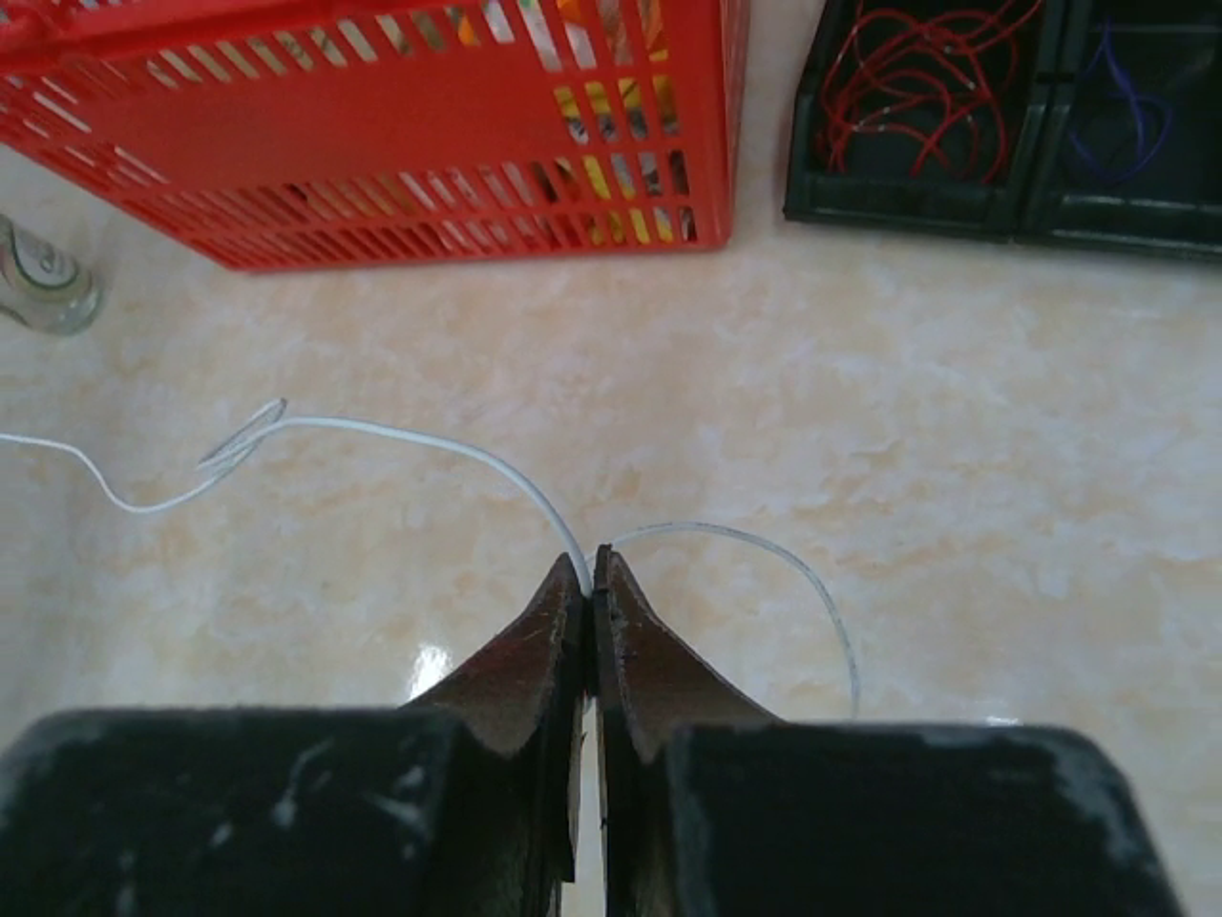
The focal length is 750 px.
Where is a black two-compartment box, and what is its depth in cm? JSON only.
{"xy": [850, 167], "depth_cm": 44.1}
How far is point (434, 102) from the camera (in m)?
0.343
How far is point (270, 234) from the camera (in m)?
0.487
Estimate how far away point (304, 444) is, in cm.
50.2
